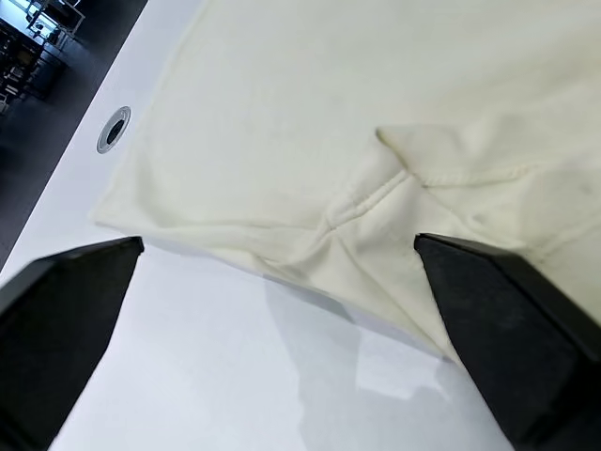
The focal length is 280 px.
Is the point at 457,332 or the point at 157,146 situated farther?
the point at 157,146

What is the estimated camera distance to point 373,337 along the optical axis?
0.375ft

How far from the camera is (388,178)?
4.70 inches

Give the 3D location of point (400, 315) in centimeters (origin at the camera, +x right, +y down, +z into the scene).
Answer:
(3.9, 2.9, 10.9)

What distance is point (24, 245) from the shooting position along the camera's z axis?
39.9 centimetres

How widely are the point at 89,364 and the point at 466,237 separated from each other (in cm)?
12.4

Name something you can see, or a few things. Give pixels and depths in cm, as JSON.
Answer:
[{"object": "sleeve", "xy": [441, 161], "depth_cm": 11.4}]

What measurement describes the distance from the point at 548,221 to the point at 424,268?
0.048 meters

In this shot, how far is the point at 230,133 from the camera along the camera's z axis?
0.226 m

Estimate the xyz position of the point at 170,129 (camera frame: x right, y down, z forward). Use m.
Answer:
(-0.132, -0.112, 0.291)

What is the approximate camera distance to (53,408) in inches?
2.41

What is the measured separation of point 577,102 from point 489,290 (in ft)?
0.303

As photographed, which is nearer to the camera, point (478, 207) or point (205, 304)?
point (478, 207)

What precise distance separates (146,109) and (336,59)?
0.273 m

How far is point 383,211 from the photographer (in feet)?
0.380

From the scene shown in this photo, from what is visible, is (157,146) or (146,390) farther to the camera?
(157,146)

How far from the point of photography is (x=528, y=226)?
9.8 cm

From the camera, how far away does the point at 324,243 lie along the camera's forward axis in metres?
0.132
